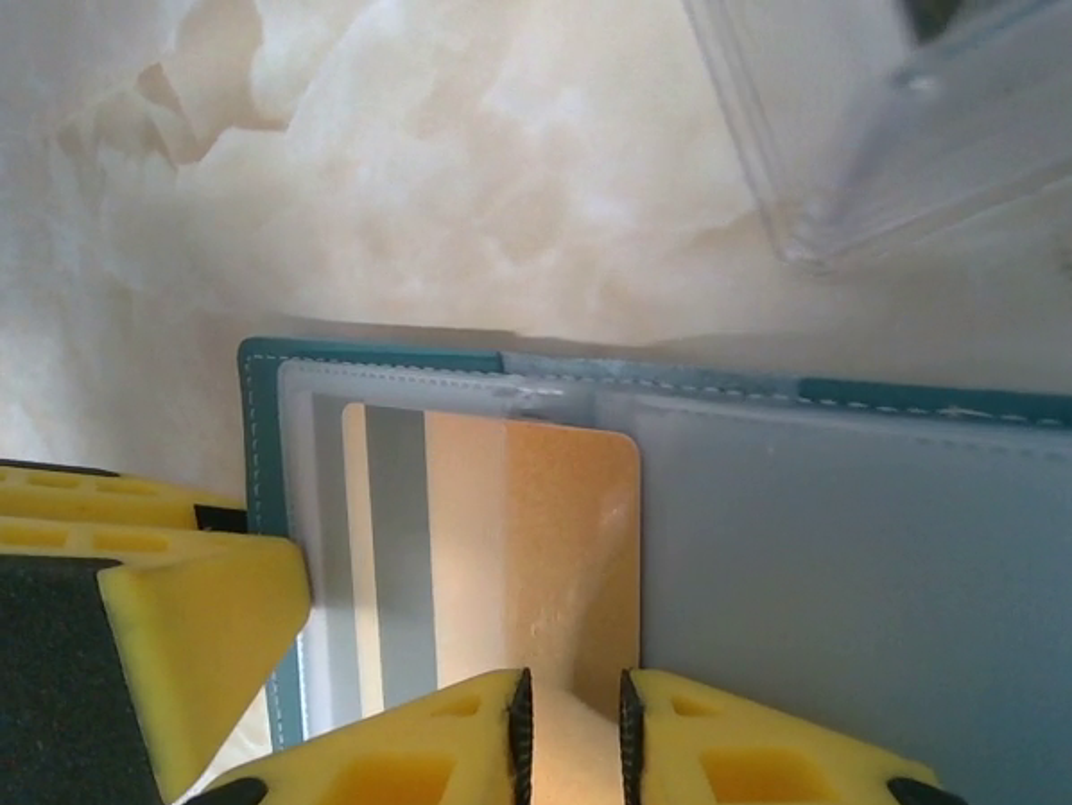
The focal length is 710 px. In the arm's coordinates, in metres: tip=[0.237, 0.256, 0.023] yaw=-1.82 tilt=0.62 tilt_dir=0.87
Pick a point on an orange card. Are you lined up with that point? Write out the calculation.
Orange card: at (538, 556)
Spot straight below the gripper: (610, 676)
Offset right in the picture ≈ -0.012 m
Offset up in the picture ≈ 0.015 m
Picture right, in the arm's axes = (cos(yaw), sin(yaw)) = (cos(-1.82), sin(-1.82)) = (-0.247, -0.969)
Picture up, in the arm's axes = (-sin(yaw), cos(yaw)) = (0.969, -0.247)
Move = offset right × picture right + offset up × picture up = -0.012 × (-0.247, -0.969) + 0.015 × (0.969, -0.247) = (0.017, 0.008) m
Goal = tip + move = (0.237, 0.256) + (0.017, 0.008) = (0.254, 0.264) m
Distance to move = √(0.017² + 0.008²) = 0.019 m
Lined up (within 0.02 m)? 0.019 < 0.02, so yes
